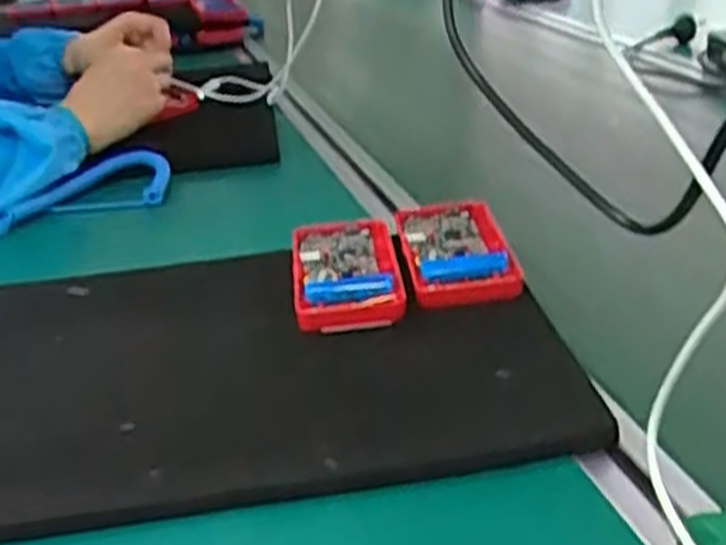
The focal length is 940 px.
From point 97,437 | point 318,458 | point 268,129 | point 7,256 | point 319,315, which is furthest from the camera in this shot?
point 268,129

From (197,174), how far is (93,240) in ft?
0.337

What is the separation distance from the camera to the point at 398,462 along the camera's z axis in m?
0.411

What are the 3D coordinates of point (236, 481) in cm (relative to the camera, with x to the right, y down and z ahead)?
(-5.5, 9.0, 40.5)

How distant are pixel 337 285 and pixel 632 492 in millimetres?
201

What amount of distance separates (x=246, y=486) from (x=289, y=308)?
0.156 metres

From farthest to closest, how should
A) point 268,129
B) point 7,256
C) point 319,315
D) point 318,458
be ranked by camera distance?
point 268,129 > point 7,256 > point 319,315 > point 318,458

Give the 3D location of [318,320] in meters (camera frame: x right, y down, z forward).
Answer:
(-0.025, 0.027, 0.529)

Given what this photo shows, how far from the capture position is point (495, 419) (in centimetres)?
43.8

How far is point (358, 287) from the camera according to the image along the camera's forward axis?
0.534 meters

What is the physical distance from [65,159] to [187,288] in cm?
24.9

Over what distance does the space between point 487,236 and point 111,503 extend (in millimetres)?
302

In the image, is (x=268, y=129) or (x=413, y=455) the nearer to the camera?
(x=413, y=455)

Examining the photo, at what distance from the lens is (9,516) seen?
0.391m

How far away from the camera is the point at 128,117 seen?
946 mm

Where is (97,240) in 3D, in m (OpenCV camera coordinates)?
(-0.222, -0.026, 0.780)

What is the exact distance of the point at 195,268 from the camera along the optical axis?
61.7 centimetres

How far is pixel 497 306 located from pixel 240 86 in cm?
47.9

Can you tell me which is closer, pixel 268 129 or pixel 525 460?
pixel 525 460

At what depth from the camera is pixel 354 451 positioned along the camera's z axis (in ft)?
1.337

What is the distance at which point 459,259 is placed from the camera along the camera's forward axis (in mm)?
560

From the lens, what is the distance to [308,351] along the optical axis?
0.518m

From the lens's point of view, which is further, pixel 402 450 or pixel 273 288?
pixel 273 288
